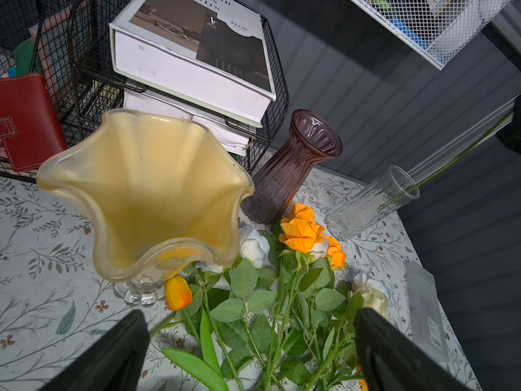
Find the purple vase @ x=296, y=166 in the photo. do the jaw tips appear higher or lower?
Lower
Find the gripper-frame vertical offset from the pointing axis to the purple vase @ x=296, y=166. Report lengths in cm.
Down 3.8 centimeters
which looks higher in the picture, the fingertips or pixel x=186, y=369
The fingertips
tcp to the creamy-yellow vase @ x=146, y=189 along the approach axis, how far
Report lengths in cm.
Approximately 15.0 centimeters
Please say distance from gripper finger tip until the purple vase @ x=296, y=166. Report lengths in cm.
Approximately 30.3 centimeters
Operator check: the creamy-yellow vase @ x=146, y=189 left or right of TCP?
Left
